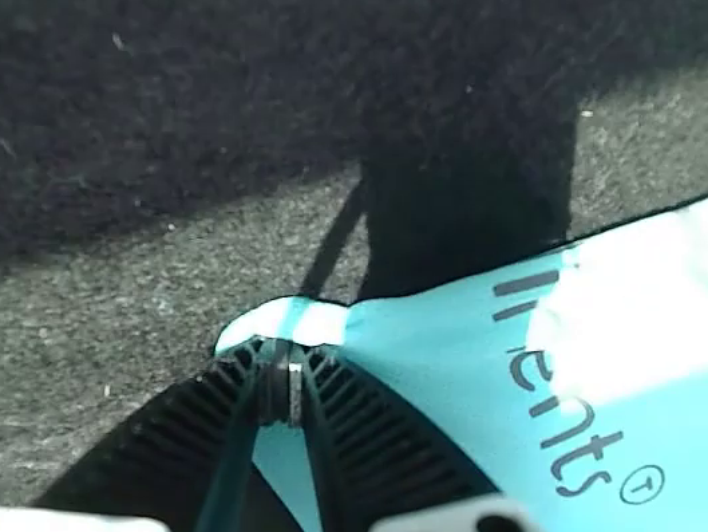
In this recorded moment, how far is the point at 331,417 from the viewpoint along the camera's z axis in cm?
10.2

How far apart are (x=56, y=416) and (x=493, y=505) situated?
8.4cm

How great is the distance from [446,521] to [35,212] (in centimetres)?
7.6

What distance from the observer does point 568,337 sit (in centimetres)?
13.1

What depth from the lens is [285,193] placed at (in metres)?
0.099

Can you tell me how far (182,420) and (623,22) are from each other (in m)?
0.091

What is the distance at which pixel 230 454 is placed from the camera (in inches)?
3.80

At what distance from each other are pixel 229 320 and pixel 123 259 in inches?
0.87

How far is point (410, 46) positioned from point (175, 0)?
0.033 metres

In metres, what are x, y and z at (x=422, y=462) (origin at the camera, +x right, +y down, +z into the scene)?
(0.010, 0.029, 0.091)

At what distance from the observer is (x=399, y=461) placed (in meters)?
0.092

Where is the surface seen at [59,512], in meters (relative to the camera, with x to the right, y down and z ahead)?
(-0.038, 0.031, 0.078)

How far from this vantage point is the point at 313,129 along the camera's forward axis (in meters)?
0.094

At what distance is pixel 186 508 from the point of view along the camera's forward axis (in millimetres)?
81

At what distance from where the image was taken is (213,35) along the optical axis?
0.084 metres

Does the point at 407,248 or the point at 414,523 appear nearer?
the point at 414,523

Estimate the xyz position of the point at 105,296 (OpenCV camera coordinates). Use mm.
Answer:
(-43, 5, 105)

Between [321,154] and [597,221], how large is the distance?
52mm

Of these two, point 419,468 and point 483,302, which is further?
point 483,302

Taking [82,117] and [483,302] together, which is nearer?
[82,117]

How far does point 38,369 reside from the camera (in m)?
0.111
